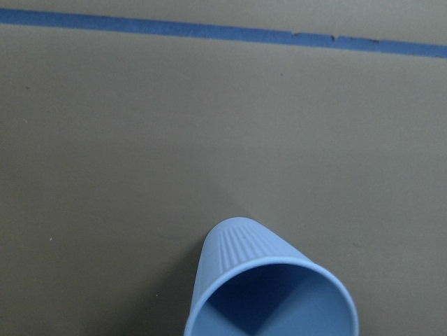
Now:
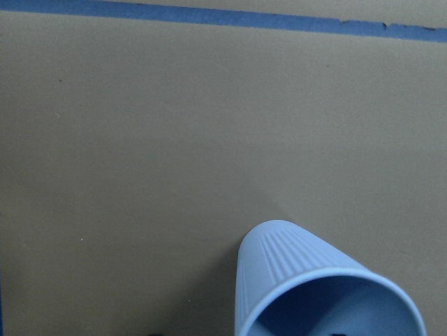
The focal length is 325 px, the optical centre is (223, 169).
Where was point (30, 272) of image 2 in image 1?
out of view
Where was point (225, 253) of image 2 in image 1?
[190, 250]
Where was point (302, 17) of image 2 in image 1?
[257, 29]
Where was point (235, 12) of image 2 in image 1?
[194, 24]
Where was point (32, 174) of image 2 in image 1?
[1, 178]
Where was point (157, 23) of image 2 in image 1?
[121, 34]
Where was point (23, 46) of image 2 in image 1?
out of view
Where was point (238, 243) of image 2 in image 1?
[202, 240]
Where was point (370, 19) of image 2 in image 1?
[319, 32]
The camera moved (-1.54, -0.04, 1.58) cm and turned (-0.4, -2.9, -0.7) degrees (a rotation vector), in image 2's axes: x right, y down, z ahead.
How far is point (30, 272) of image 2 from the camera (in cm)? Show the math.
Same point in image 1: out of view, so can't triangulate
Depth by eye: about 22.9 cm
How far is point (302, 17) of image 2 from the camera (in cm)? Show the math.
Same point in image 1: (257, 29)
Lens distortion: small
Corrected for the turn = (257, 29) rotated by (0.4, 2.9, 0.7) degrees = (276, 26)
Parallax in x = 276 - 302 = -26 px
Pixels from centre = 276 - 223 = 53 px
Depth = (focal length * move right - pixels from centre * move ahead) / parallax = (325 * (-1.54) - 53 * 1.58) / (-26) = (-500.5 - 83.74) / (-26) = -584.24 / (-26) = 22.5 cm
